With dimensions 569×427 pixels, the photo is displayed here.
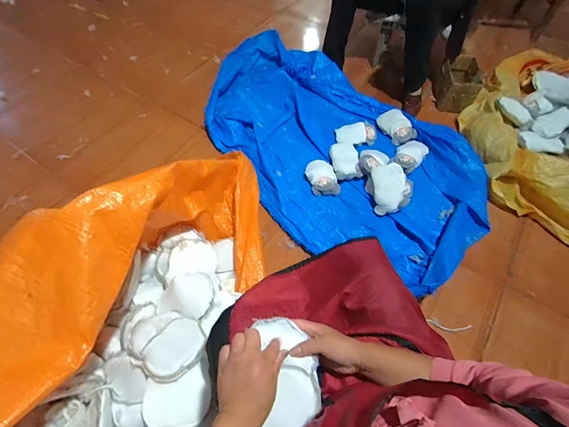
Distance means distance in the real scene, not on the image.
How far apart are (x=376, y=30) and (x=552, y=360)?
1624mm

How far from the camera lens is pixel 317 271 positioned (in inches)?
26.21

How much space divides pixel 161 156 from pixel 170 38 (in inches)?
35.85

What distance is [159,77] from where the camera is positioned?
162.5cm

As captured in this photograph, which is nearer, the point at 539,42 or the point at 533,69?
the point at 533,69

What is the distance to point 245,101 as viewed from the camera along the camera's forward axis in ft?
5.028

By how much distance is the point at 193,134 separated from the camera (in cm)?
141.8

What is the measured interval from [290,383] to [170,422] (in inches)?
14.04

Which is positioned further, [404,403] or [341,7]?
[341,7]

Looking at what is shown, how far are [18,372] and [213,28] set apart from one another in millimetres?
1963

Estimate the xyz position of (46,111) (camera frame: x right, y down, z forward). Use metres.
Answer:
(-1.233, -0.527, 1.501)

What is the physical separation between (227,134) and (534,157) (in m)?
1.269

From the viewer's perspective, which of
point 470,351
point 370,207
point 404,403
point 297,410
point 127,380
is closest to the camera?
point 404,403

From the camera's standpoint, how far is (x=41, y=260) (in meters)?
0.584

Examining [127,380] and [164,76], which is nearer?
[127,380]

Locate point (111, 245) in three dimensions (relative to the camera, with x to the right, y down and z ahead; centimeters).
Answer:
(-37.8, 7.0, 63.1)

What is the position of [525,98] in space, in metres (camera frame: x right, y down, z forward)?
(1.143, -0.542, 1.372)

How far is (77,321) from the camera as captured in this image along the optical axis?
0.587 m

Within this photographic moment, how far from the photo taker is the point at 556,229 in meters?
1.117

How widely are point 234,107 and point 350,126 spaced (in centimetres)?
59.5

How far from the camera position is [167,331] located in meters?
0.695

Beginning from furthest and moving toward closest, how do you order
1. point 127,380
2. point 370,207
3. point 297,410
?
point 370,207 → point 127,380 → point 297,410

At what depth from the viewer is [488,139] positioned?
1234mm
